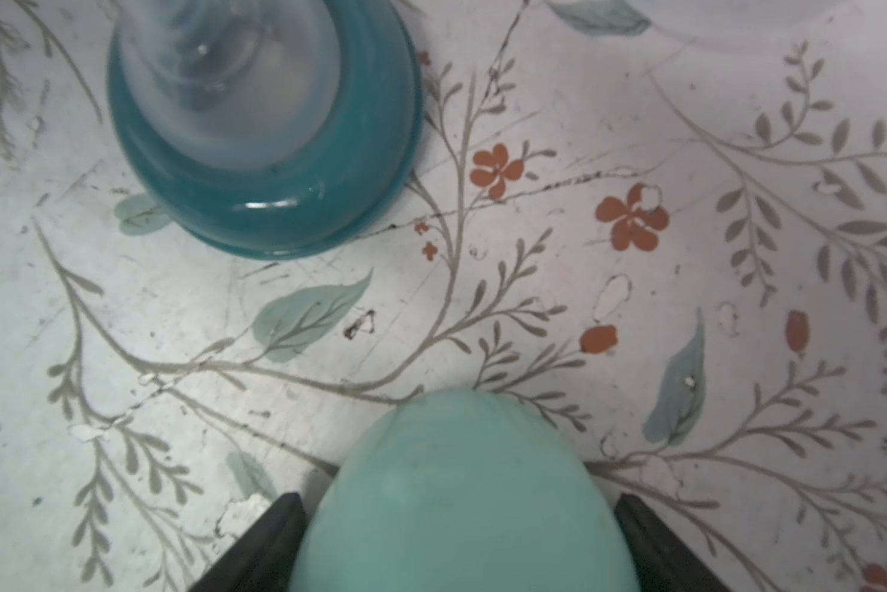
how far left-right is the nipple at (x=263, y=101) relative to the hand
39 mm to the left

The nipple at (x=263, y=101) relative to the end effector axis, up/down, as seen from the wrist camera?
84 mm up

fingertips to the nipple at (x=263, y=101), forward component along the gripper's axis only?
around 23 mm

